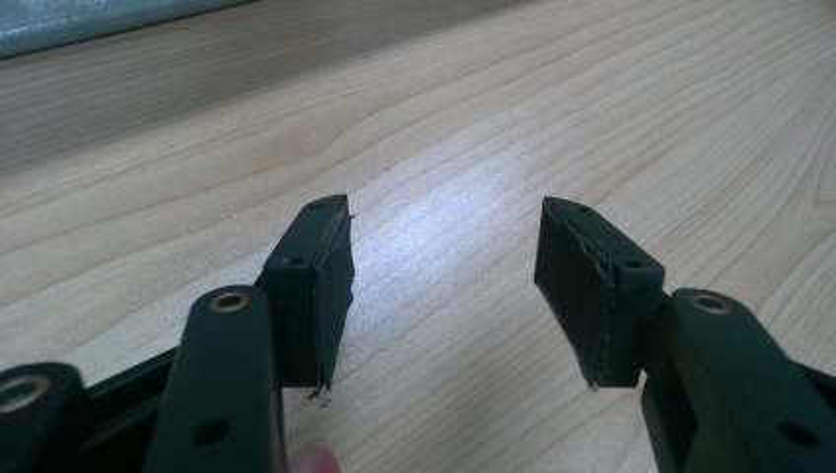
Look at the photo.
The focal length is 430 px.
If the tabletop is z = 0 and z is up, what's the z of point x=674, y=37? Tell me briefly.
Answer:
Measured up from the tabletop, point x=674, y=37 is at 0.0 inches.
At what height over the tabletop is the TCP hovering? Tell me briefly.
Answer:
The fingertips are 1.2 inches off the tabletop.
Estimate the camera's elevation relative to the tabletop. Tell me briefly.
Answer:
The camera is 4.8 inches above the tabletop.
